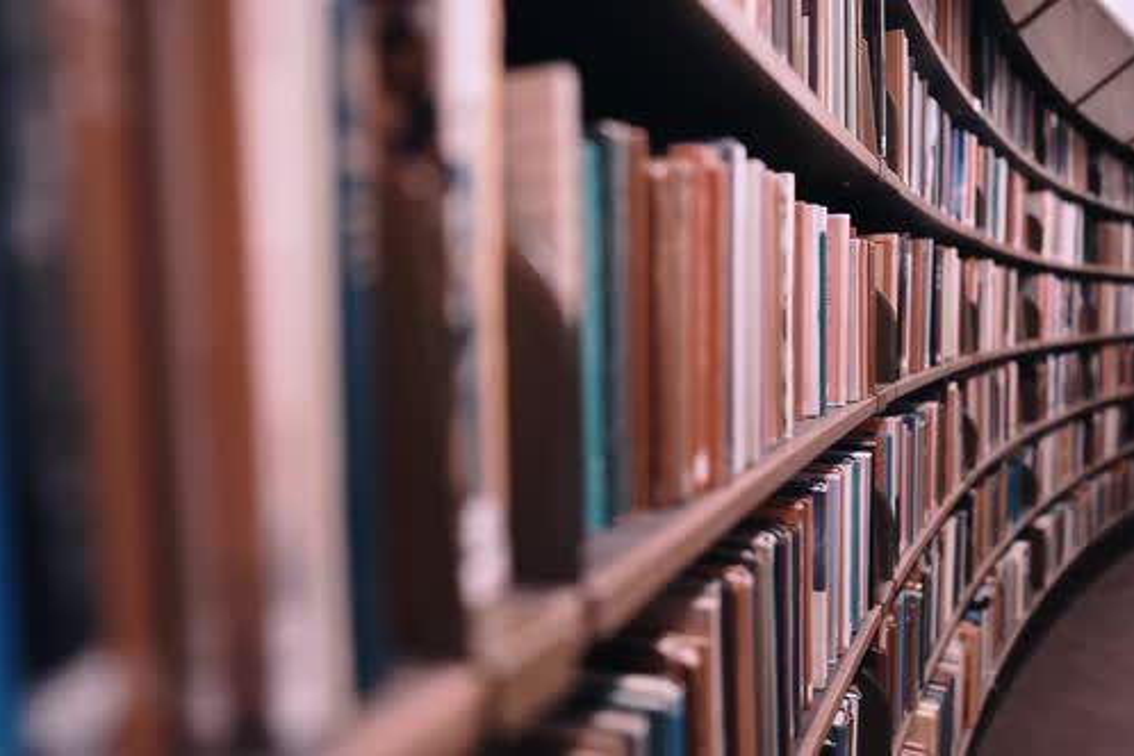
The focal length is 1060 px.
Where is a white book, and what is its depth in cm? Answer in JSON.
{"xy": [736, 301], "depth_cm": 76.7}
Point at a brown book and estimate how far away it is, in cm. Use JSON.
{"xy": [545, 319], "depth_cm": 54.2}
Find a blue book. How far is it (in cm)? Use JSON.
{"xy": [593, 342], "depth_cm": 60.4}
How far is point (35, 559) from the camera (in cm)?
34.7
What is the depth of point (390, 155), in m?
0.417
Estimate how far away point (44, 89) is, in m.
0.337
